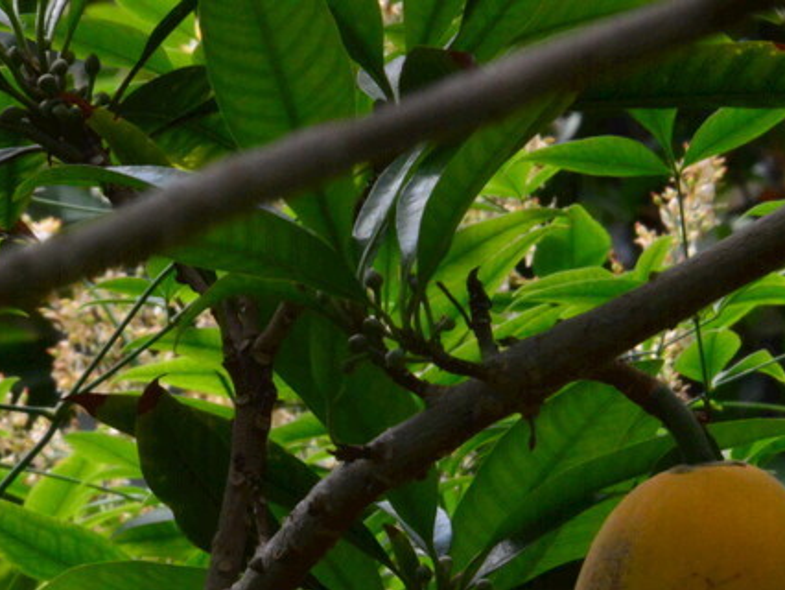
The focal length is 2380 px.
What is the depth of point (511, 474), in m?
0.741
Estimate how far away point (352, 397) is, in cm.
73.4
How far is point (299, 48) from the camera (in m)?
0.635
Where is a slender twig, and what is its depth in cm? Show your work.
Pixel: (662, 410)
Endpoints: (609, 365), (723, 460)
Apparent size = √((723 - 609)² + (460 - 365)²) = 148 px
Physical size ≈ 4.1 cm
Distance = focal length · physical size / apparent size = 2380 · 4.1 / 148 = 65.9 cm
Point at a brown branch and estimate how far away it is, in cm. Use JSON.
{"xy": [246, 448], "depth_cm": 70.6}
